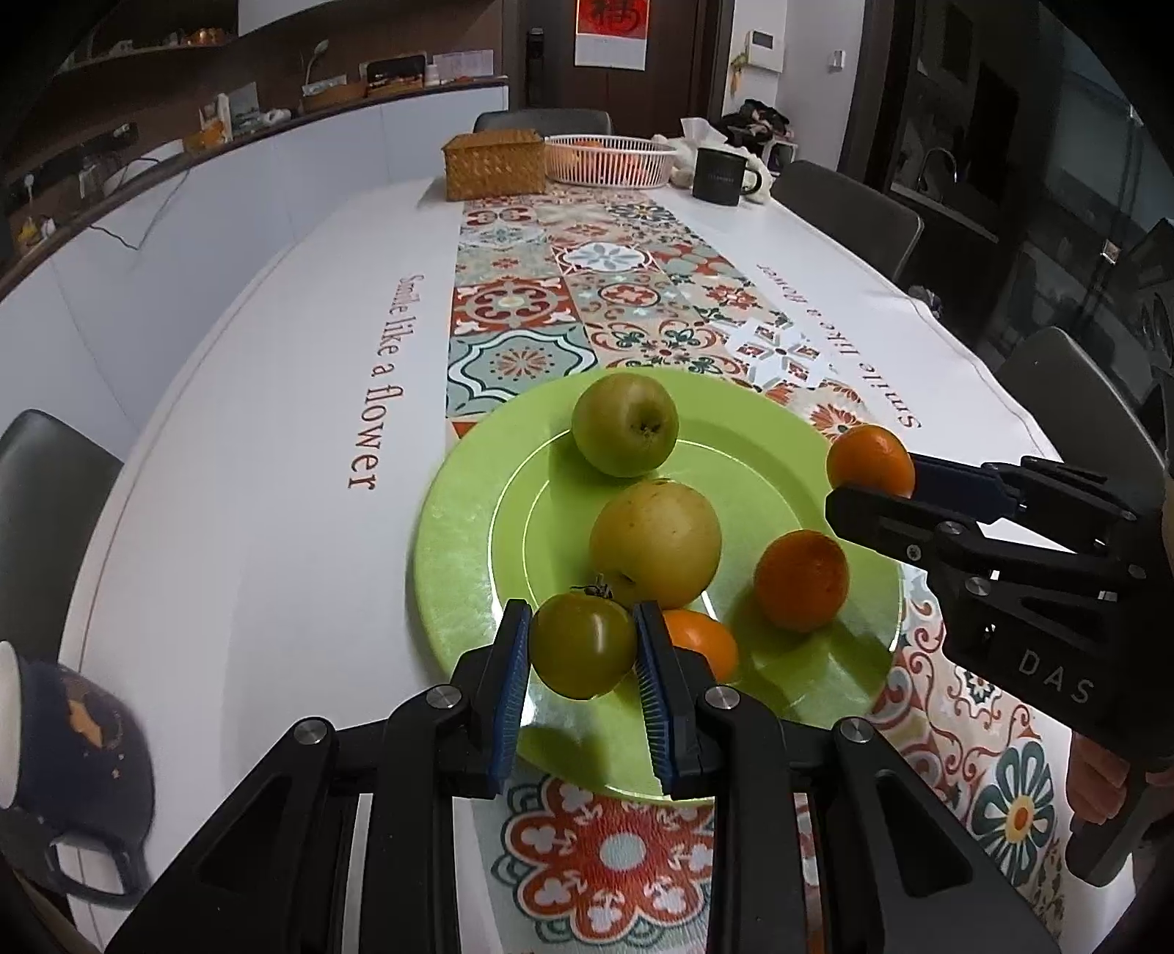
Q1. If a banner gradually covered the image from the top down, which of the yellowish pear-like fruit at column 654, row 542 or the dark mug would be hidden first?
(A) the yellowish pear-like fruit
(B) the dark mug
A1. B

Q2. In a nearest-first ordering of the green apple and the green tomato at column 584, row 646 by distance from the camera, would placing the green tomato at column 584, row 646 first be wrong or correct?
(A) correct
(B) wrong
A2. A

Q3. A scan reads the image's pixels row by row starting from the top. Which does it reach first, the green apple or the dark mug?
(A) the dark mug
(B) the green apple
A3. A

